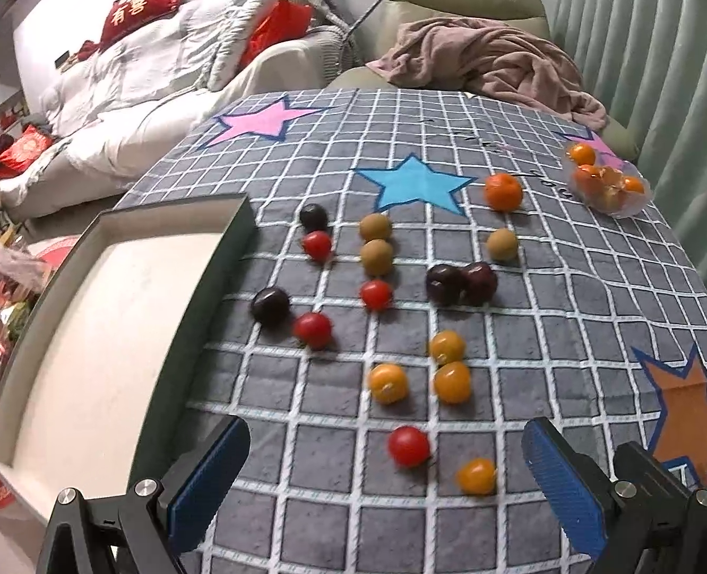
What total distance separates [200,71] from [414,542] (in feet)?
5.969

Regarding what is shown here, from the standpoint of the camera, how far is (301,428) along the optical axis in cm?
17.0

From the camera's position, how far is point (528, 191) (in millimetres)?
317

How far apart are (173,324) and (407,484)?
0.643 ft

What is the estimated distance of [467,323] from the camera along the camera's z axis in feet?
0.687

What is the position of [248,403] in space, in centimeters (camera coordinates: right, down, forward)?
(-6.5, 6.8, 18.1)

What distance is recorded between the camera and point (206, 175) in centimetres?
37.5

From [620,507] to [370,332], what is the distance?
0.175 m

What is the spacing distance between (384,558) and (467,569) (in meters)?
0.044

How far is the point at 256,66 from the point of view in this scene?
810 millimetres

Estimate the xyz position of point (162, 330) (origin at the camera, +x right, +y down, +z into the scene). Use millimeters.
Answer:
(-147, 29, 218)

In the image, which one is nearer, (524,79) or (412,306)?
(412,306)

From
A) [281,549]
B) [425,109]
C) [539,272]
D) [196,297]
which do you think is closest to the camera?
[281,549]

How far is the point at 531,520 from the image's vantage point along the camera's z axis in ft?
0.402

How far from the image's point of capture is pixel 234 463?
3.60 inches

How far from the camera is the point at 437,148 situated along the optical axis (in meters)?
0.381

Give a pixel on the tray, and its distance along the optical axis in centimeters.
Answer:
(211, 259), 21.5 centimeters

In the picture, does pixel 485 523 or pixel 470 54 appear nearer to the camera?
pixel 485 523
